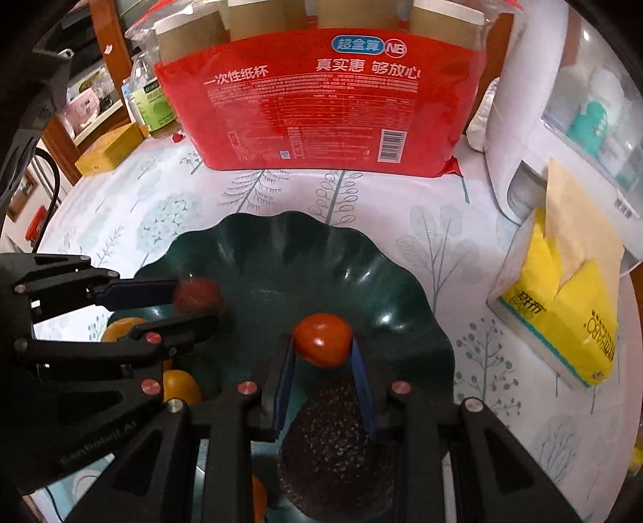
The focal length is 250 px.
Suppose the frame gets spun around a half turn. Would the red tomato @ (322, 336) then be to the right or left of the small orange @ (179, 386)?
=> left
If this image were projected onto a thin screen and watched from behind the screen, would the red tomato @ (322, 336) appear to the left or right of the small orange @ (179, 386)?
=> left
